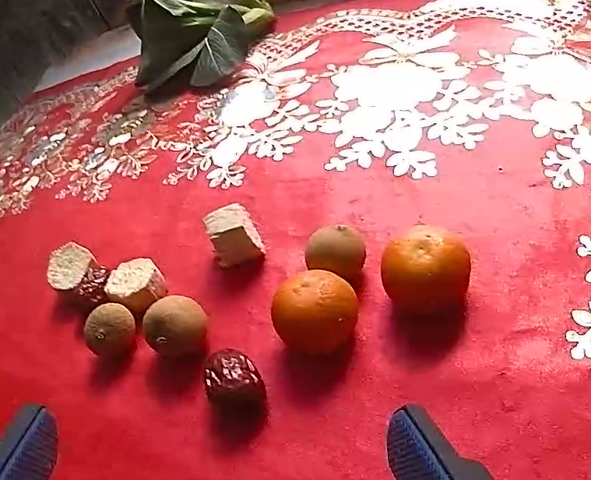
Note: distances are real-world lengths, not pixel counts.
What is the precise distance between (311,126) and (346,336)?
15.6 centimetres

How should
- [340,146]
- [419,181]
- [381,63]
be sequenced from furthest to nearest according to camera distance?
[381,63] → [340,146] → [419,181]

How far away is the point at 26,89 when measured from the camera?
0.844m

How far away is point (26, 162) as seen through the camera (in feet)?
1.361

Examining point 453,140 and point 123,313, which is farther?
point 453,140

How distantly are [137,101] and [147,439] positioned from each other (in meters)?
0.320

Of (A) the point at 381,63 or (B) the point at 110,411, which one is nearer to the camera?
(B) the point at 110,411

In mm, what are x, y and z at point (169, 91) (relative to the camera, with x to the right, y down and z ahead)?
(-105, -130, 392)

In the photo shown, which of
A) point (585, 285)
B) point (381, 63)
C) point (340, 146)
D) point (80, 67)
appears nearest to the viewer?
point (585, 285)

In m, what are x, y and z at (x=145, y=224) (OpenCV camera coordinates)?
(-0.088, -0.010, 0.276)

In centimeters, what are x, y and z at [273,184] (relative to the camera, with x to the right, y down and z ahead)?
(-1.2, -3.0, 26.3)

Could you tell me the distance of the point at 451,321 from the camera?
17.5 cm

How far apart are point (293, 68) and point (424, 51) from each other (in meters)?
0.098

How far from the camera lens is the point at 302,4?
434mm

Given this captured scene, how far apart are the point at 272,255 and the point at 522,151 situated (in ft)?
0.452

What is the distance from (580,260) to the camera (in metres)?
0.173

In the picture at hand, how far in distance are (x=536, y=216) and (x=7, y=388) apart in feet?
0.916

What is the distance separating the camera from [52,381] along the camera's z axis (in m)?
0.212

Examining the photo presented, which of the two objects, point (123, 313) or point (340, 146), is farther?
point (340, 146)

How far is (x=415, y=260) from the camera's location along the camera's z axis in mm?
168

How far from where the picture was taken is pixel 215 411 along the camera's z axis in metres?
0.178

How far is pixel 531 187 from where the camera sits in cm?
20.6

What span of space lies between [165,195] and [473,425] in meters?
0.221
